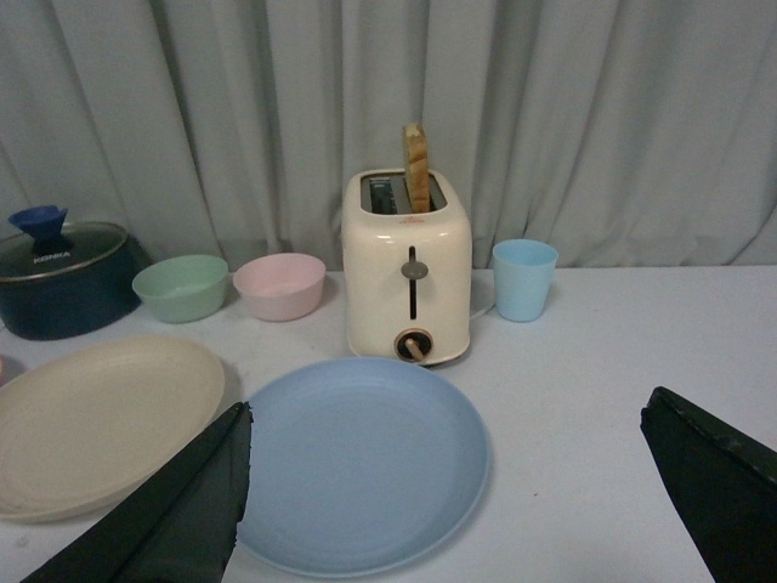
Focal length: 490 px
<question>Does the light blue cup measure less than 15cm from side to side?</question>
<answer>yep</answer>
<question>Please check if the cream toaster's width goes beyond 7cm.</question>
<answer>yep</answer>
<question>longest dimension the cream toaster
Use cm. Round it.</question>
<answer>18cm</answer>
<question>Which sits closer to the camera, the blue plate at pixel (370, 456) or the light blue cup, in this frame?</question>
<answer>the blue plate</answer>
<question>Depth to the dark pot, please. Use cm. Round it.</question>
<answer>56cm</answer>
